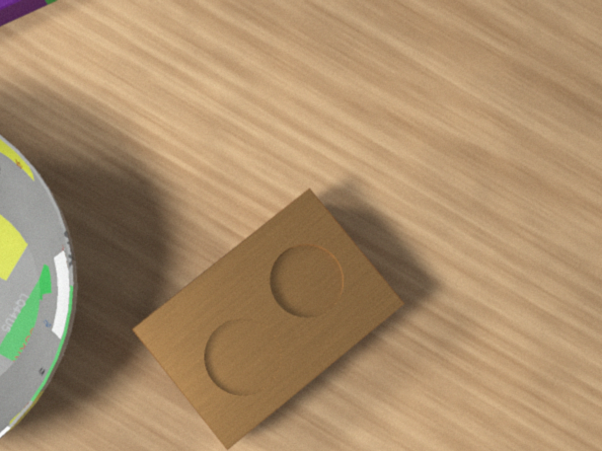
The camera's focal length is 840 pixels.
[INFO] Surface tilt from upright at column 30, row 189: 27 degrees
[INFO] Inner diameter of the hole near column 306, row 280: 3.4 cm
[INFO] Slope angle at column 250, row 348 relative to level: 0 degrees
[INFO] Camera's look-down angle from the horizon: 82 degrees
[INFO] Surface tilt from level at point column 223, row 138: 0 degrees
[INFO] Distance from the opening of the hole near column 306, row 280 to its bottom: 0.5 cm
